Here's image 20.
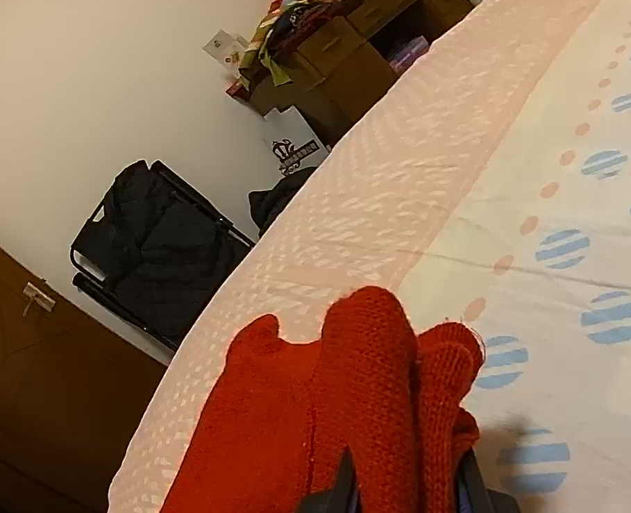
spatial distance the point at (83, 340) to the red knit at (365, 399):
187.1 cm
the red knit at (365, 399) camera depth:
9.9 cm
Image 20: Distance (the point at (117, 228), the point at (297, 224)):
149.2 cm
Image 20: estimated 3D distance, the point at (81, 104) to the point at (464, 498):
215.6 cm
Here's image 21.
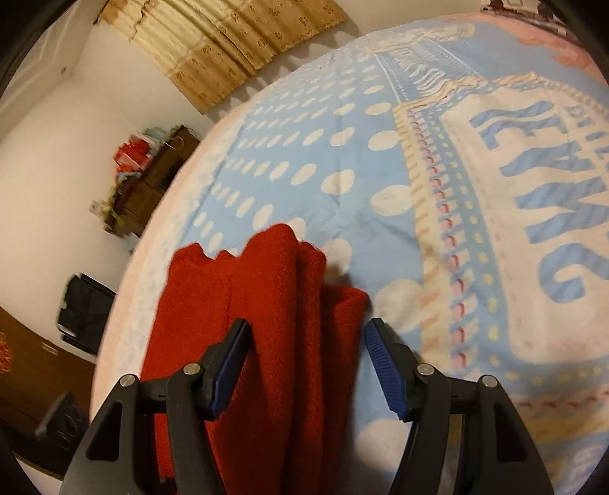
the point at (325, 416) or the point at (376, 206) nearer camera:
The point at (325, 416)
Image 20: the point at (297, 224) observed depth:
46.1 cm
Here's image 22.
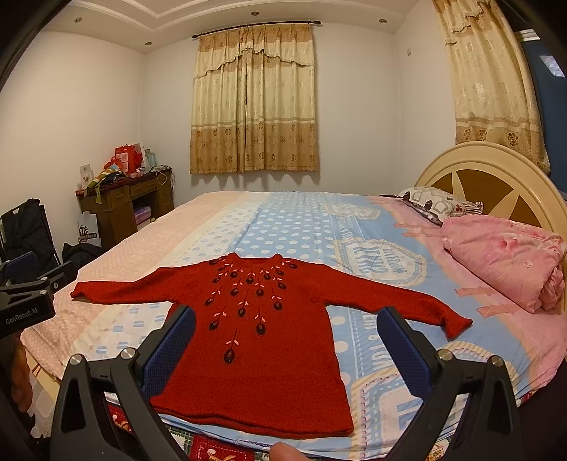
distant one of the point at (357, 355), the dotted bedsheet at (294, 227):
The dotted bedsheet at (294, 227)
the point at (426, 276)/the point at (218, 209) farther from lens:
The point at (218, 209)
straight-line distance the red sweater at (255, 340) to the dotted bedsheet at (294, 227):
63.8 cm
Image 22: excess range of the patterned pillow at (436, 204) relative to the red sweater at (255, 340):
64.0 cm
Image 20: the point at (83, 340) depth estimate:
163.5 cm
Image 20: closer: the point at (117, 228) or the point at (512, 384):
The point at (512, 384)
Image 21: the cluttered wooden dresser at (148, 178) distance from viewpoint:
158.8 cm
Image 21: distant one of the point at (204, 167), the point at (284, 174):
The point at (204, 167)
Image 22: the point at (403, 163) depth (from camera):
206.0 cm
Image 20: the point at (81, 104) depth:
170.9 cm
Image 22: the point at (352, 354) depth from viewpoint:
34.8 cm
